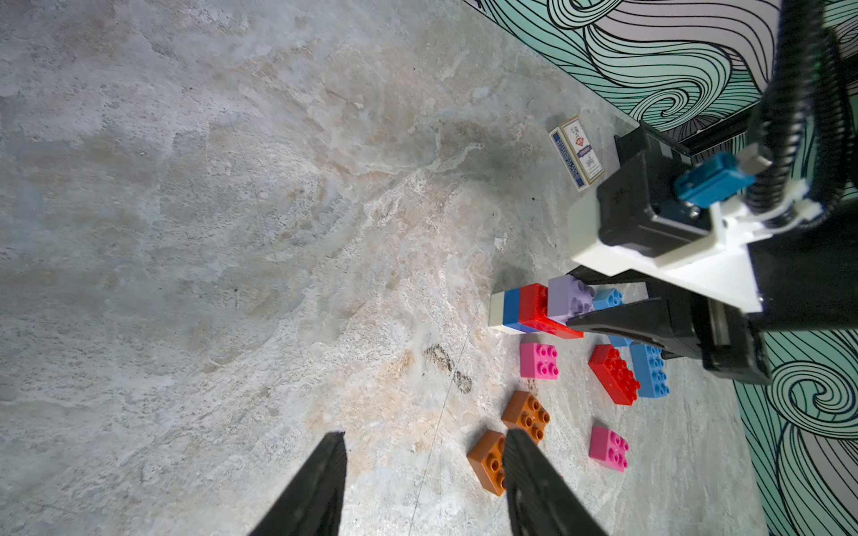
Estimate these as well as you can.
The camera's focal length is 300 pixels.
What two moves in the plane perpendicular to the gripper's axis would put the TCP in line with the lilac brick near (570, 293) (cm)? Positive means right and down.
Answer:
[12, 4]
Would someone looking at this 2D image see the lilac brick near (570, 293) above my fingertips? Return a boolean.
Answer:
True
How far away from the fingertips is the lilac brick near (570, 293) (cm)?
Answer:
20
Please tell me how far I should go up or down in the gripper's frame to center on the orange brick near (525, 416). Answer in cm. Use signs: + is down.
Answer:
14
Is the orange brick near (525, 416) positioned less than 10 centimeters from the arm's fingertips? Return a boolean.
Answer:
False
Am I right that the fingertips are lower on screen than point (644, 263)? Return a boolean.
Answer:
True
